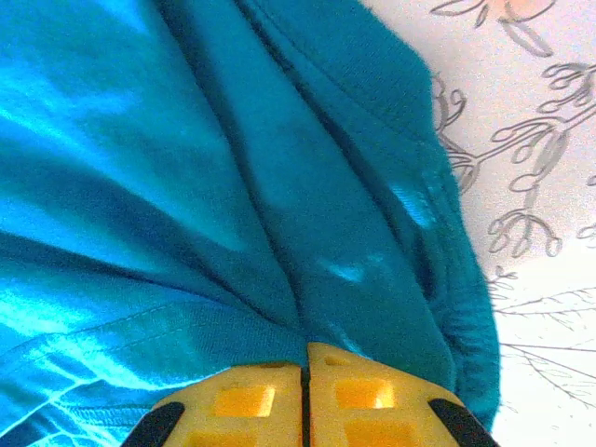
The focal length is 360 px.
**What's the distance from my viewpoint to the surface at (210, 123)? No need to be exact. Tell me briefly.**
Seen from the camera, the surface at (210, 123) lies at a depth of 8 cm.

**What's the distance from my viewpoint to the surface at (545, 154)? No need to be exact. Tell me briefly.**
Seen from the camera, the surface at (545, 154) lies at a depth of 9 cm.

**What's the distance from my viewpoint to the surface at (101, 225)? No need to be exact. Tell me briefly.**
Seen from the camera, the surface at (101, 225) lies at a depth of 9 cm.

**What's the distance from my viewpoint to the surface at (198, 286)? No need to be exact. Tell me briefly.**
Seen from the camera, the surface at (198, 286) lies at a depth of 9 cm.

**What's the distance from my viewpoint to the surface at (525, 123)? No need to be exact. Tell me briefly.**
Seen from the camera, the surface at (525, 123) lies at a depth of 8 cm.

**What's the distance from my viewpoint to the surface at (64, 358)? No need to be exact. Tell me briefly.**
Seen from the camera, the surface at (64, 358) lies at a depth of 10 cm.

